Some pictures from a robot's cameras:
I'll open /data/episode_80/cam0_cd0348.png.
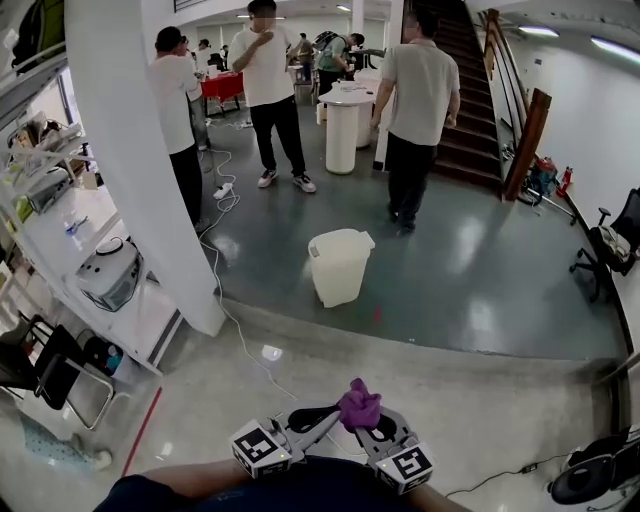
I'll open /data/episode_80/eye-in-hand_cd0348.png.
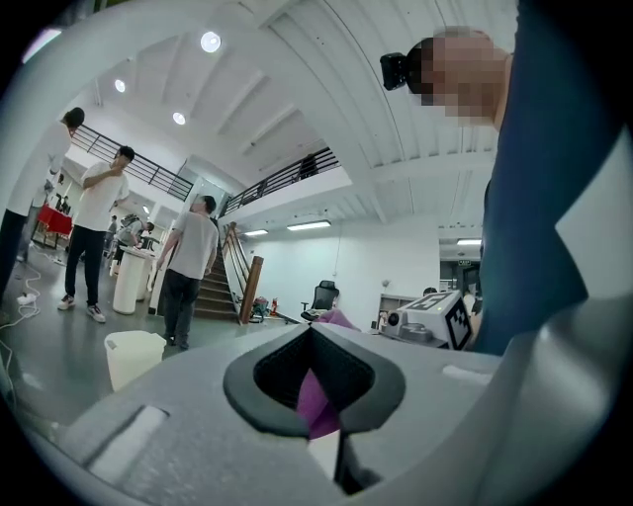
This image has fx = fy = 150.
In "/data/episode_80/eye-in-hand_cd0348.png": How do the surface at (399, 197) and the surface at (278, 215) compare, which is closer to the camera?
the surface at (399, 197)
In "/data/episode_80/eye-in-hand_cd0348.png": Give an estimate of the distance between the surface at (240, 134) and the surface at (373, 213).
6.25 m
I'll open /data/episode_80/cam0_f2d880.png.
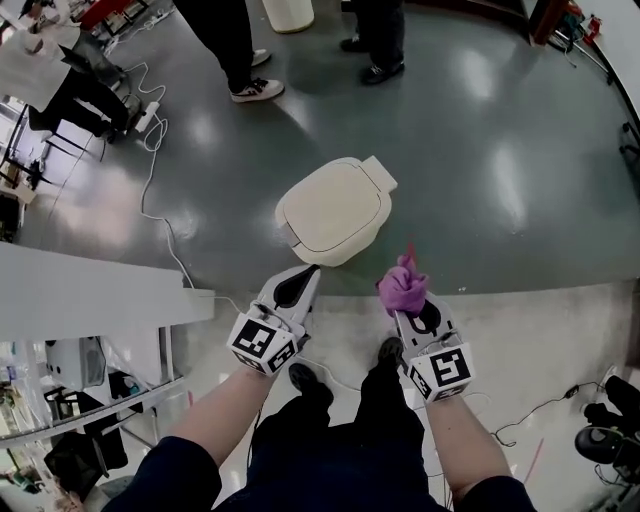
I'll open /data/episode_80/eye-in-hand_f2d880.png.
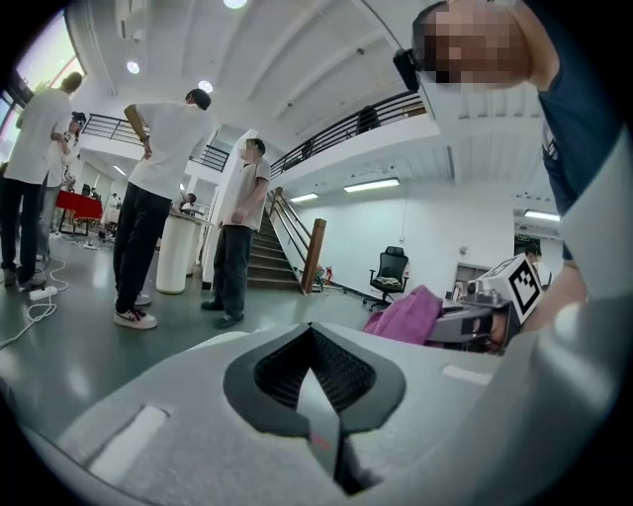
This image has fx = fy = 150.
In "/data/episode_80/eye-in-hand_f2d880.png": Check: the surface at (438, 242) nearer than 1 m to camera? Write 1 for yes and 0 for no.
0
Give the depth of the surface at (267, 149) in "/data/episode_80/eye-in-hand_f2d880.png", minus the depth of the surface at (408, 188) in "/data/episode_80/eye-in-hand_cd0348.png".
3.88 m
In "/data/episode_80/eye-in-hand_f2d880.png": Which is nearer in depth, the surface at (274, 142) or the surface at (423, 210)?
the surface at (423, 210)
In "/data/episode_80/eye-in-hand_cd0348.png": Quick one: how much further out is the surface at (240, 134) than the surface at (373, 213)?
2.00 m
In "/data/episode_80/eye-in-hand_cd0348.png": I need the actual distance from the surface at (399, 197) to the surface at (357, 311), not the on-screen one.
2.18 m
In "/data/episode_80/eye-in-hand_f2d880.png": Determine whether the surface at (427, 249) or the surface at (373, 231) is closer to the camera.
the surface at (427, 249)
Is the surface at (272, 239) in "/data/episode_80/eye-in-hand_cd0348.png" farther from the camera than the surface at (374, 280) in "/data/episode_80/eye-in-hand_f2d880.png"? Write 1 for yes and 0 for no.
1
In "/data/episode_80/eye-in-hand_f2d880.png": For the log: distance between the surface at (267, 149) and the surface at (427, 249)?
7.16 m
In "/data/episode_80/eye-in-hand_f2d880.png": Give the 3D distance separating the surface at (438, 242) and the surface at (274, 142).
6.84 m
